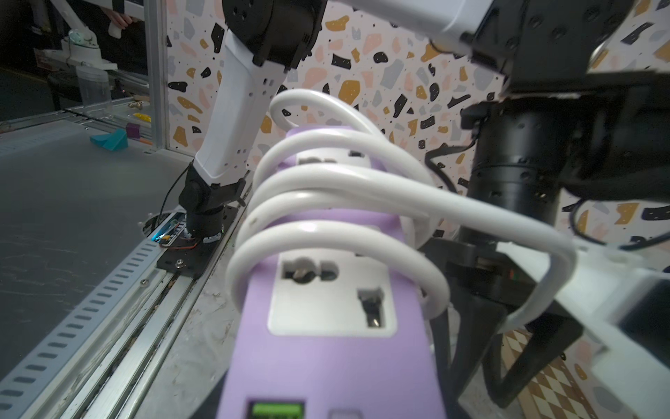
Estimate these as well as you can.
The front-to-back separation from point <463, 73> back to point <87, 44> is 29 centimeters.
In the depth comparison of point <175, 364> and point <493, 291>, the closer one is point <493, 291>.
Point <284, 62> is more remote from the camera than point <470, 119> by 9 centimeters.
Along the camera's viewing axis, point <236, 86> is 28 centimeters out.
